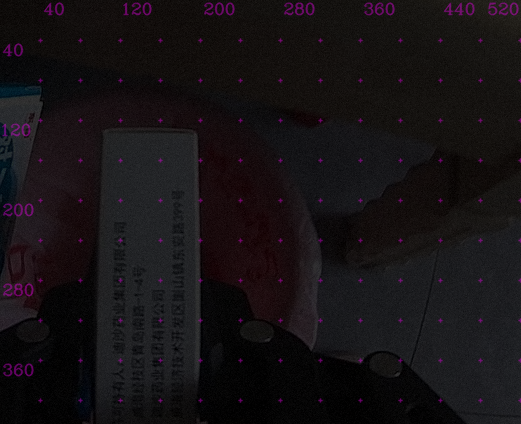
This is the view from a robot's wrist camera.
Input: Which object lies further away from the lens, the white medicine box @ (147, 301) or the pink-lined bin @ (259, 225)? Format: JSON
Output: {"estimate": "pink-lined bin"}
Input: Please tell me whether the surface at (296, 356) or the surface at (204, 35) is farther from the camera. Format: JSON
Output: {"estimate": "surface at (204, 35)"}
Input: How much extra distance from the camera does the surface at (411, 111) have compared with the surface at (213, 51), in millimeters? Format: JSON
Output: {"estimate_mm": 24}
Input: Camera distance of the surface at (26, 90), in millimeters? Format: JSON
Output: {"estimate_mm": 120}
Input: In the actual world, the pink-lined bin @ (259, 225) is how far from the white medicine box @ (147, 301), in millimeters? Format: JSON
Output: {"estimate_mm": 280}
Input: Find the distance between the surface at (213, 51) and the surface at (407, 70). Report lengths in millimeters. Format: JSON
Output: {"estimate_mm": 76}
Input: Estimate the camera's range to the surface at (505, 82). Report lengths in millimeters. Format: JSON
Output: {"estimate_mm": 133}
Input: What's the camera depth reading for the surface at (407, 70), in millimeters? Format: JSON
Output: {"estimate_mm": 141}
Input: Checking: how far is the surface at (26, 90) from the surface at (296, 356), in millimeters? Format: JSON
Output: {"estimate_mm": 116}
